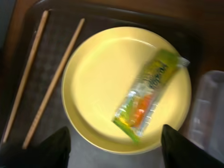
What distance along the pointing axis separates the jaws from the green-and-orange wrapper seen at (148, 96)? (in metres)
Answer: Still 0.118 m.
Sideways, where's the yellow plate seen at (100, 75) compared to the fingertips? (in metres)
Answer: Should be 0.020 m to the left.
For alignment with the green-and-orange wrapper seen at (148, 96), what lateral step should the arm take? (in metres)
Answer: Estimate: 0.050 m to the right.
From the fingertips, how far forward (along the gripper axis) is the yellow plate seen at (100, 75)? (in metres)
Answer: 0.157 m in the pointing direction.
